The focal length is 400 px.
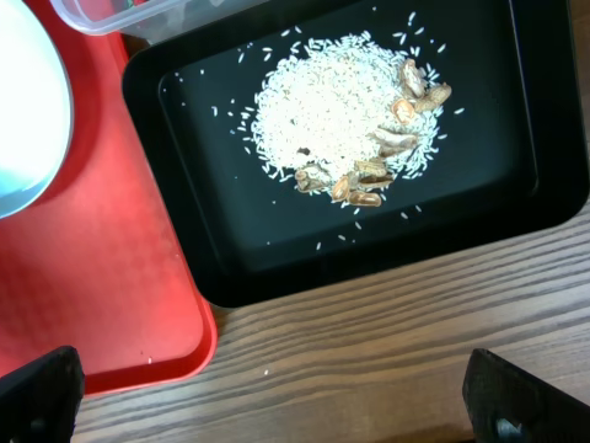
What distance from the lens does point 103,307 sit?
0.336 meters

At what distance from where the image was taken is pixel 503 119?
0.932ft

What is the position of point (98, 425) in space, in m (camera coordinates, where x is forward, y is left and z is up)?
(0.371, 0.189, -0.196)

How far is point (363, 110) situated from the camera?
0.927ft

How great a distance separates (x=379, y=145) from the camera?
0.288 m

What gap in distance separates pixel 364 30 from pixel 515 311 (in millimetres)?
244

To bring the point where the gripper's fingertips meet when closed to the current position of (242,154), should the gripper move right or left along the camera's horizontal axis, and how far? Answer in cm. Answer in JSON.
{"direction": "left", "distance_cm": 3.4}

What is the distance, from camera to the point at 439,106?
0.925ft

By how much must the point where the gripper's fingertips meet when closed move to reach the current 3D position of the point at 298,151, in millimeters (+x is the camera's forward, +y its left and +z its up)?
(198, -7, 85)

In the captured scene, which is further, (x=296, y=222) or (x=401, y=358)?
(x=401, y=358)

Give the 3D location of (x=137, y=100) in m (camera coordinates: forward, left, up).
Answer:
(0.261, 0.106, 0.081)

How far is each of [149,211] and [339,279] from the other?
15.8 centimetres

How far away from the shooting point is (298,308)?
0.330 meters

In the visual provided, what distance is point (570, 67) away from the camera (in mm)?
241

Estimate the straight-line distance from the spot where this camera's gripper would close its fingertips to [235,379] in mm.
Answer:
281

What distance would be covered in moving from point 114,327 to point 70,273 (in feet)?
0.198

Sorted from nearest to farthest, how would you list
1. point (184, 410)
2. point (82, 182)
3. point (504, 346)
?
point (82, 182)
point (504, 346)
point (184, 410)

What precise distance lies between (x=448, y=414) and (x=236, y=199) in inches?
10.18

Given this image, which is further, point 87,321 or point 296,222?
point 87,321

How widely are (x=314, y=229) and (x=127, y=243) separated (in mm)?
153

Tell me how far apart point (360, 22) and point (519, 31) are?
4.05 inches

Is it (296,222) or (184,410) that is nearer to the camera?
(296,222)

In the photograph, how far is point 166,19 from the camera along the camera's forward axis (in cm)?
20.9

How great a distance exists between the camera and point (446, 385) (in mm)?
344

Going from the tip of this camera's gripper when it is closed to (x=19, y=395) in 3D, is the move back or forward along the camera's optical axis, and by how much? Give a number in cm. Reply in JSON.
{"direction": "back", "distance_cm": 2.6}

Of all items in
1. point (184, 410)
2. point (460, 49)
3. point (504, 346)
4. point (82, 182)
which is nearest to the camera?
point (460, 49)

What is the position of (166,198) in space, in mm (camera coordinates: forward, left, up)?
(276, 91, 16)
